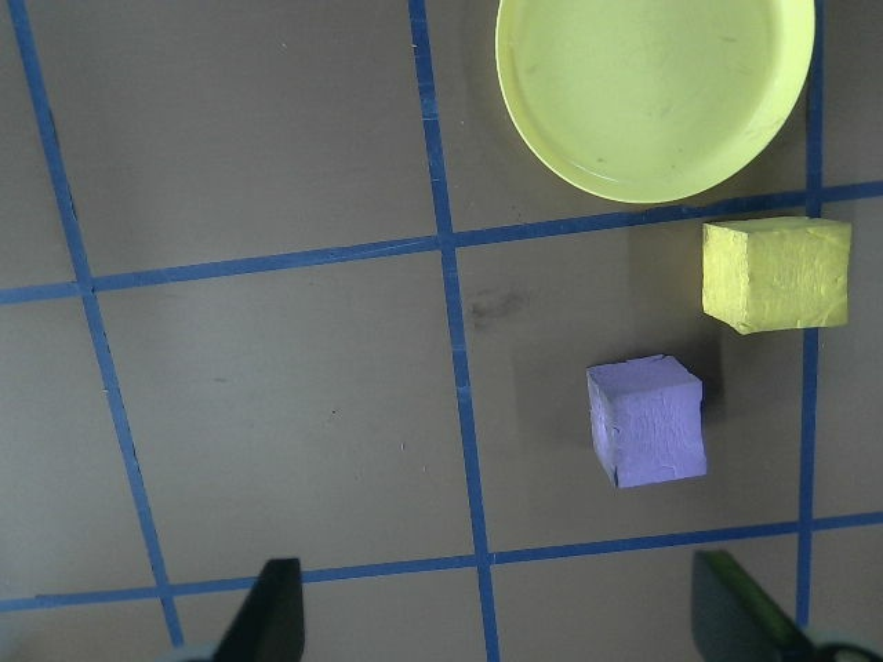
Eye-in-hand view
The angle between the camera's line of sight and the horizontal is 75 degrees.
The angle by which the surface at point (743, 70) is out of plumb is 88 degrees.
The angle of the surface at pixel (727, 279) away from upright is 3 degrees.
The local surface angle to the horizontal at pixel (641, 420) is 4 degrees.
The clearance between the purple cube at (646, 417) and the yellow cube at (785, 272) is 36 mm.
